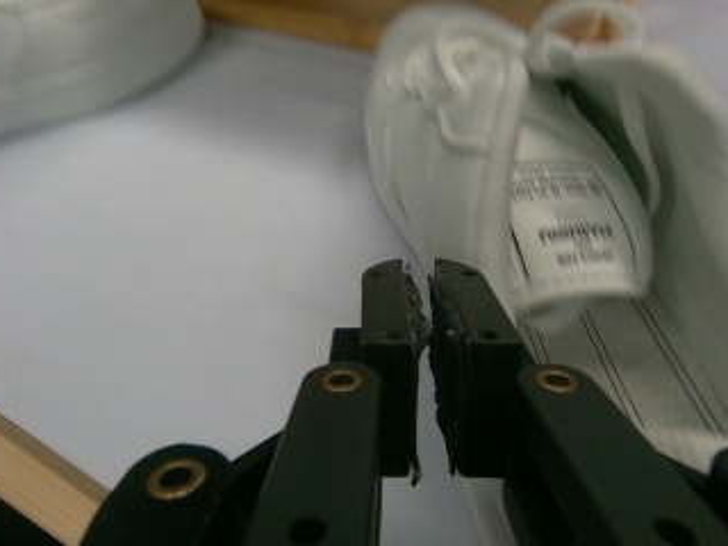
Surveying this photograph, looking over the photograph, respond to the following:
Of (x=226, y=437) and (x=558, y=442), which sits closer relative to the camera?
(x=558, y=442)

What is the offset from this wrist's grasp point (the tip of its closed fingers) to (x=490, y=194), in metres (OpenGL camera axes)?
(0.022, 0.027, -0.019)

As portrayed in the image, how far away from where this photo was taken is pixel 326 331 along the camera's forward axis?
0.684 feet

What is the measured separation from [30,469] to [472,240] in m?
0.184

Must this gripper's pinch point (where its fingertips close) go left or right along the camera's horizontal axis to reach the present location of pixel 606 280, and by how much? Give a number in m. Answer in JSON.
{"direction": "right", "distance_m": 0.054}

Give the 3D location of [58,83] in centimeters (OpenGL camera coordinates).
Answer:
(-18.3, 11.4, -29.9)

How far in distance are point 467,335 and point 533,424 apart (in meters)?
0.017

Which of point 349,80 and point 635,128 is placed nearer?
point 635,128

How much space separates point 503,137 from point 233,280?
0.142m

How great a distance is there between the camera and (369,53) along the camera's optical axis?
33.1cm

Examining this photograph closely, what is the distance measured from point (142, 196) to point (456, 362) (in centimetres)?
24.0

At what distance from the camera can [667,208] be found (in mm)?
170

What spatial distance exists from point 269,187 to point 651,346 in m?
0.193

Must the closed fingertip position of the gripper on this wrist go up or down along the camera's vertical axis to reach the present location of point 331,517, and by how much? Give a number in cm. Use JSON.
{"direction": "down", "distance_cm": 1.8}

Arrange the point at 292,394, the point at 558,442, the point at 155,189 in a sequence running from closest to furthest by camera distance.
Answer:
the point at 558,442
the point at 292,394
the point at 155,189

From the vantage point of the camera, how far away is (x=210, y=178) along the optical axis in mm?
274

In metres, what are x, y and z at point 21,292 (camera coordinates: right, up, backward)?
(-0.164, -0.009, -0.240)

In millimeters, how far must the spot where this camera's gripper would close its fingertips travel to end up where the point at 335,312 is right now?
104

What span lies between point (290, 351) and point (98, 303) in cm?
9.7

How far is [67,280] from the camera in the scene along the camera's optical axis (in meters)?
0.241

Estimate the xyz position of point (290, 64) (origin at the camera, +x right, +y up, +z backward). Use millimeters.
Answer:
(-50, 141, -334)

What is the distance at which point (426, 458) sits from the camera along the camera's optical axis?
0.567 ft

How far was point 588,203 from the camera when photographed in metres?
0.149

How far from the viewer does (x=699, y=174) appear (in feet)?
0.500

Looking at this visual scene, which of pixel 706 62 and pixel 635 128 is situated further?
pixel 706 62

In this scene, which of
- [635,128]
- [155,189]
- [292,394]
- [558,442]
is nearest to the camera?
[558,442]

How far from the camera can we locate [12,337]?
0.224m
